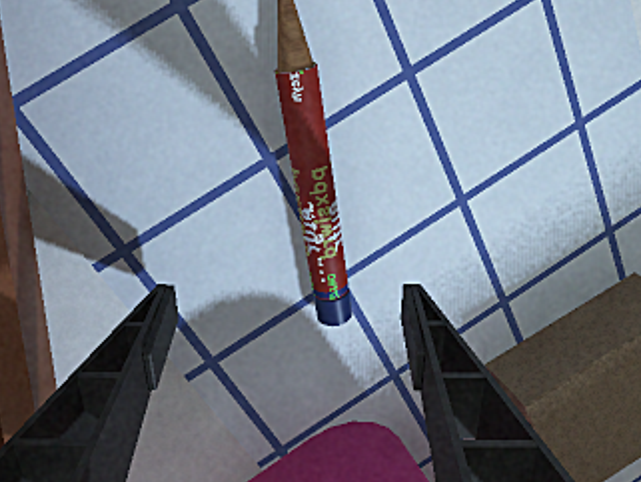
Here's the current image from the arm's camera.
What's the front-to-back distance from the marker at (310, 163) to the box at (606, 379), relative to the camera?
About 6.5 centimeters
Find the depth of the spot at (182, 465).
About 24.5 centimeters
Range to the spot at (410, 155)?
About 22.2 centimeters
